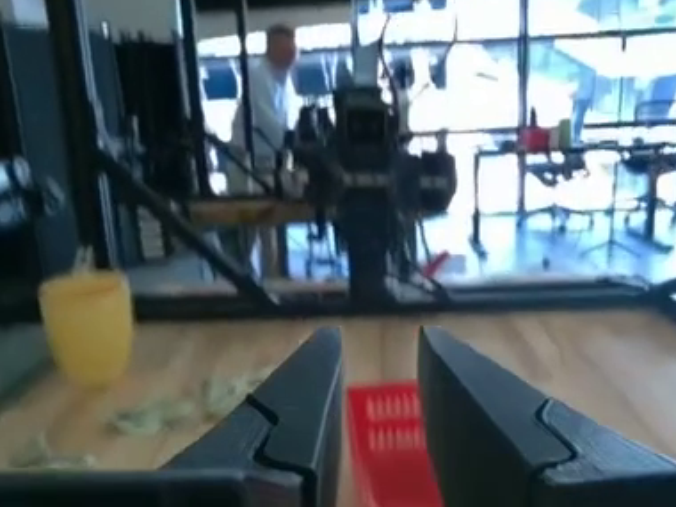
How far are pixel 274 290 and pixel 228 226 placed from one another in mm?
957

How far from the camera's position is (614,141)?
3.688 meters

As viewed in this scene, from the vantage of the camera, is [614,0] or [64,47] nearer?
[64,47]

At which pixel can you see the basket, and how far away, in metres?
(394, 449), 0.442 metres

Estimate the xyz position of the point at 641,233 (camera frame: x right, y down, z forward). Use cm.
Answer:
(194.1, -12.4, 369.6)

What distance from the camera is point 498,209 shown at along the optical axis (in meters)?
3.906

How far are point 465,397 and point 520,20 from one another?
3.997 meters

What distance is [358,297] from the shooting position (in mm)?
758

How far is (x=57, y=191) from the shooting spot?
1031 millimetres

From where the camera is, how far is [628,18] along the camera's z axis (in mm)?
3637

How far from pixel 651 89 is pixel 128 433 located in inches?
159.74

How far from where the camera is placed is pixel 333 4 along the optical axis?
11.553 feet

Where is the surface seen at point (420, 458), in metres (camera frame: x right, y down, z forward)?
(0.063, 0.155, 0.437)

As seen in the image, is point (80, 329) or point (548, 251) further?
point (548, 251)

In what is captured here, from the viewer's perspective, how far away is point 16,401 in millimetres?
571

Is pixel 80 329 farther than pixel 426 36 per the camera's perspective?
No

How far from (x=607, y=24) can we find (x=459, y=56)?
95.2 cm

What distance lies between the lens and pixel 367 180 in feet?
1.945

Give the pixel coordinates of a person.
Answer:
[276, 73]
